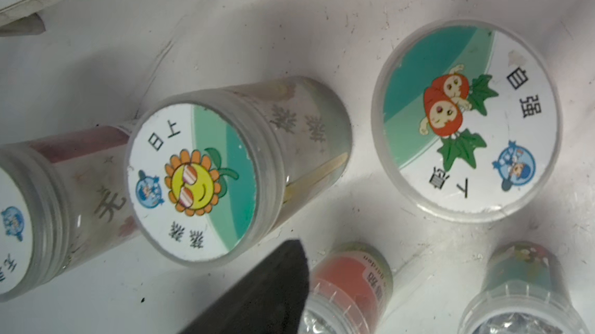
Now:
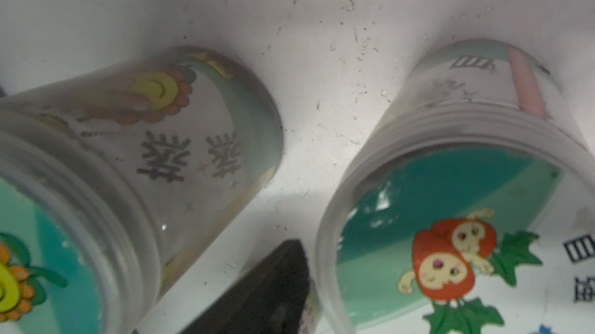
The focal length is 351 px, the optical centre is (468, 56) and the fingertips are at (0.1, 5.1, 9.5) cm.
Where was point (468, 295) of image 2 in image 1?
[460, 127]
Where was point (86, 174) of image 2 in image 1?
[249, 114]
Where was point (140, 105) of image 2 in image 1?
[269, 93]
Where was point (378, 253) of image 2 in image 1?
[405, 109]
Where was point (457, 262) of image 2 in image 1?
[450, 105]
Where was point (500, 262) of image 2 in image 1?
[474, 100]
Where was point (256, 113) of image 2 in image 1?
[333, 111]
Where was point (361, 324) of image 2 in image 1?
[402, 165]
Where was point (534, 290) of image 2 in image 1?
[498, 115]
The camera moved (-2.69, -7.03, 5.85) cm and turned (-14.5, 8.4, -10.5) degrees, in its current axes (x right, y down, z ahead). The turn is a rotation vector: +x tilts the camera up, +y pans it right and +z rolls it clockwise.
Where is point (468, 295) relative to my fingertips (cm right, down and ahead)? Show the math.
Match in image 1: (460, 127)
Lens distortion: small
Without the rotation = (460, 127) rotated by (14.5, -8.4, 10.5) degrees = (404, 31)
Parallax in y = 31 - 295 = -264 px
Pixels from centre = 31 - 56 = -25 px
Depth = (focal length × move down - pixels from centre × move ahead) / parallax = (351 × (-7.03) - (-25) × 5.85) / (-264) = (-2467.53 - (-146.25)) / (-264) = -2321.28 / (-264) = 8.8 cm
Right of the camera ≈ 0.0 cm
Down from the camera ≈ 5.6 cm
Offset = (right, down, depth) - fingertips = (0.0, 5.6, 8.8) - (0.1, 5.1, 9.5) = (-0.1, 0.5, -0.7) cm
Would the fingertips close on that exact spot? yes
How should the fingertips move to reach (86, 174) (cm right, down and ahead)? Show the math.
Match in image 1: (249, 114)
Lens distortion: small
Without the rotation = (249, 114) rotated by (14.5, -8.4, 10.5) degrees = (169, -25)
Parallax in y = -25 - 174 = -199 px
Pixels from centre = -25 - 56 = -81 px
Depth = (focal length × move down - pixels from centre × move ahead) / parallax = (351 × (-7.03) - (-81) × 5.85) / (-199) = (-2467.53 - (-473.85)) / (-199) = -1993.68 / (-199) = 10.0 cm
Right of the camera ≈ -10.9 cm
Down from the camera ≈ 3.2 cm
Offset = (right, down, depth) - fingertips = (-10.9, 3.2, 10.0) - (0.1, 5.1, 9.5) = (-11.0, -1.9, 0.5) cm
Would the fingertips close on that exact spot? no
